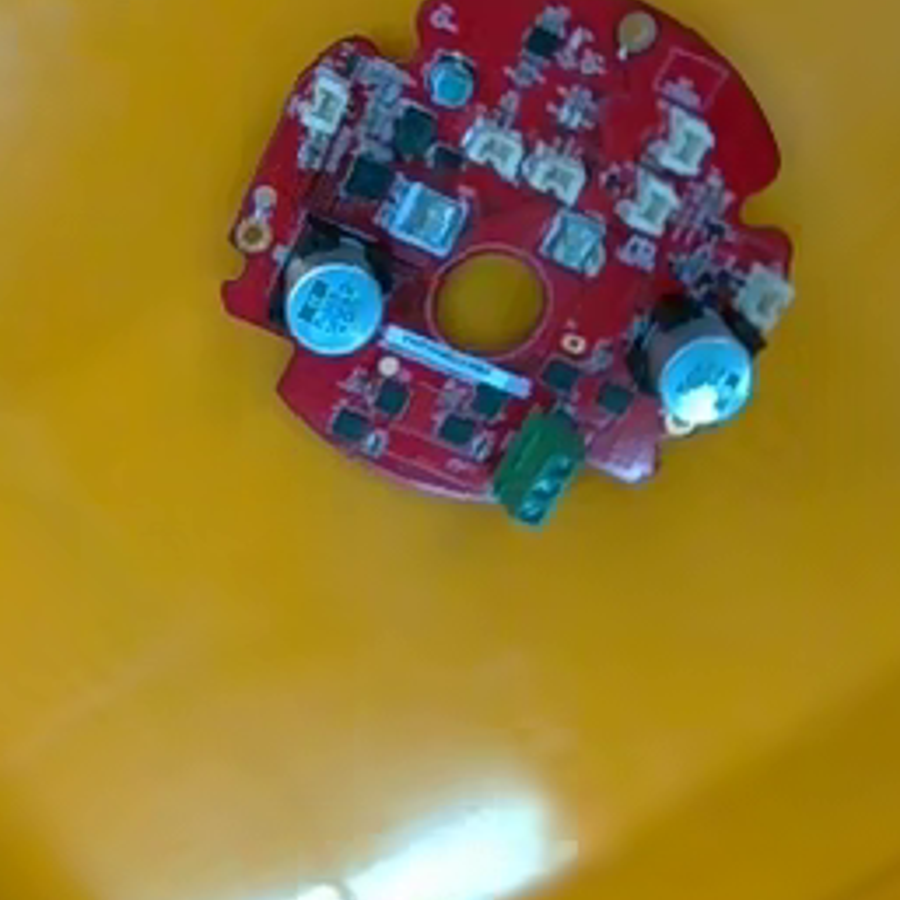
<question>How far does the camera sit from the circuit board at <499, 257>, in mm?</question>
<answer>233 mm</answer>
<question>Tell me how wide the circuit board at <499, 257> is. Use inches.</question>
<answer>3.4 in</answer>
